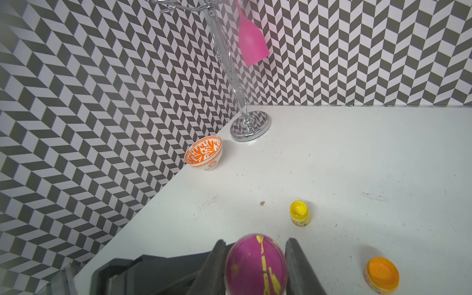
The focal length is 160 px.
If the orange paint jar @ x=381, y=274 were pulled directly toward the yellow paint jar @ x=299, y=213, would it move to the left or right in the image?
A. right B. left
B
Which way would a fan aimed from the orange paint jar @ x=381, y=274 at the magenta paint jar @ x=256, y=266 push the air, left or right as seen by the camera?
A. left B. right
A
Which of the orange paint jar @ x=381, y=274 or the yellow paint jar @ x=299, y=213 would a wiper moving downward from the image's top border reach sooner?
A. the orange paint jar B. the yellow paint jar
B
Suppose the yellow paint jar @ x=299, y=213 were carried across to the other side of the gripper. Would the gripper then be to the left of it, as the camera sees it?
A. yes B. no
B
